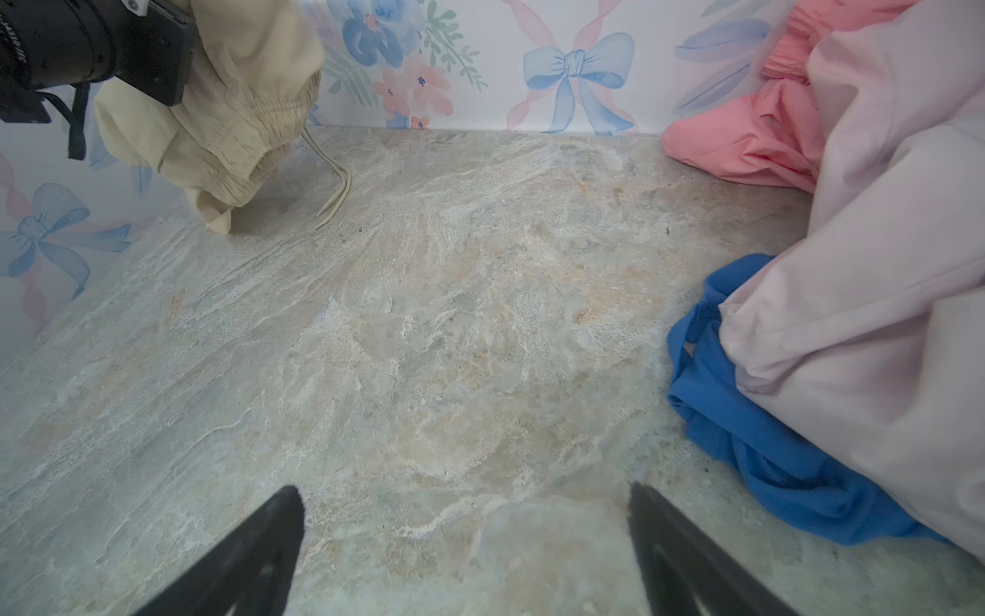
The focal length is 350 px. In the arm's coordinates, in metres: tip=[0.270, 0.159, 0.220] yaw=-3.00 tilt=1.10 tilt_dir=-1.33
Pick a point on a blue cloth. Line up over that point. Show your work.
Blue cloth: pixel (802, 484)
Spot straight below the gripper: (517, 548)
Offset right in the picture ~ 0.196 m
Offset up in the picture ~ 0.030 m
Picture right, in the arm's axes = (cos(yaw), sin(yaw)) = (cos(-3.00), sin(-3.00)) = (-0.990, -0.141)
Picture up, in the arm's axes = (-sin(yaw), cos(yaw)) = (0.141, -0.990)
Move = offset right * picture right + offset up * picture up = 0.196 * (-0.990, -0.141) + 0.030 * (0.141, -0.990) = (-0.190, -0.057) m
Target = tip + move = (0.270, 0.159) + (-0.190, -0.057) = (0.080, 0.102) m
Distance to move = sqrt((-0.190)**2 + (-0.057)**2) = 0.198 m
Already lined up (within 0.02 m)? 0.198 >= 0.02, so no
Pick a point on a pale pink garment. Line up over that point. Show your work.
Pale pink garment: pixel (757, 139)
Spot straight below the gripper: (517, 548)
Offset right in the picture ~ 0.268 m
Offset up in the picture ~ 0.306 m
Picture right, in the arm's axes = (cos(yaw), sin(yaw)) = (cos(-3.00), sin(-3.00)) = (-0.990, -0.141)
Picture up, in the arm's axes = (-sin(yaw), cos(yaw)) = (0.141, -0.990)
Move = offset right * picture right + offset up * picture up = 0.268 * (-0.990, -0.141) + 0.306 * (0.141, -0.990) = (-0.222, -0.341) m
Target = tip + move = (0.270, 0.159) + (-0.222, -0.341) = (0.048, -0.182) m
Distance to move = sqrt((-0.222)**2 + (-0.341)**2) = 0.407 m
Already lined up (within 0.02 m)? 0.407 >= 0.02, so no
